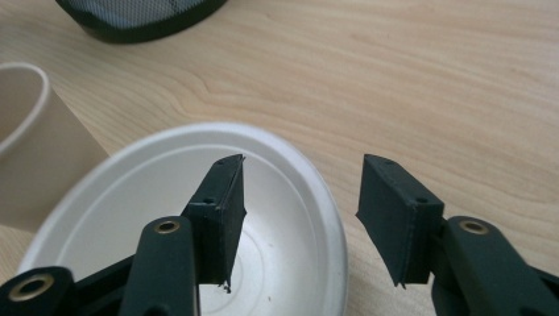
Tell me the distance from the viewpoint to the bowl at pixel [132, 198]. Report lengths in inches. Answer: Approximately 5.8 inches.
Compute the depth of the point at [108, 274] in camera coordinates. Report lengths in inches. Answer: Approximately 2.4 inches.
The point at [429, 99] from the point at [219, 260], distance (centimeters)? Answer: Approximately 17.6 centimeters.
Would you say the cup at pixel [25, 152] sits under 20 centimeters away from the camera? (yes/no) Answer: Yes.
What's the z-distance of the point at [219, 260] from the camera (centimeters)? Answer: Approximately 7.4 centimeters.
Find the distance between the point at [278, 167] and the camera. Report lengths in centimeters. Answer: Approximately 13.2 centimeters.
